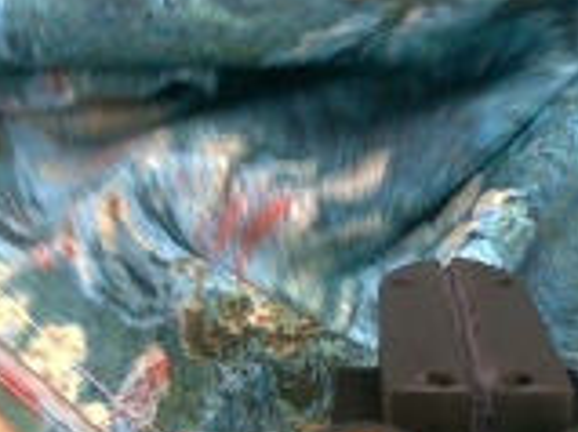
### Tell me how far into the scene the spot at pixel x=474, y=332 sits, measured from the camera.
About 0.091 meters.

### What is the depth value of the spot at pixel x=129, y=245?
About 0.149 meters.

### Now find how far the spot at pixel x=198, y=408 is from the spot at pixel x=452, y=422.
About 0.062 meters.

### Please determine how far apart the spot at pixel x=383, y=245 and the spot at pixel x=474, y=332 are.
About 0.065 meters.

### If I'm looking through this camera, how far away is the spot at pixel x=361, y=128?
About 0.169 meters.

